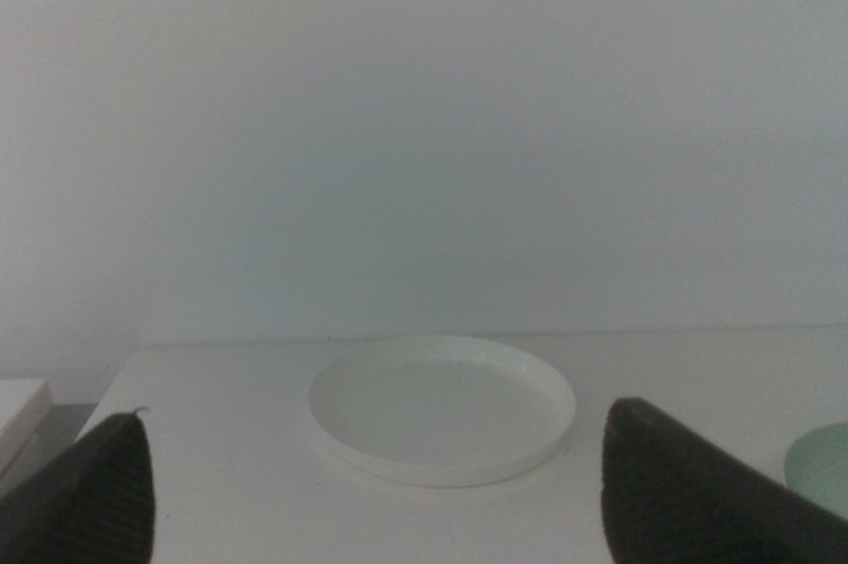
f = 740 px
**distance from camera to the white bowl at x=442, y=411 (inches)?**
21.0

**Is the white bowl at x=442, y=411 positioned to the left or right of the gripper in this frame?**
right

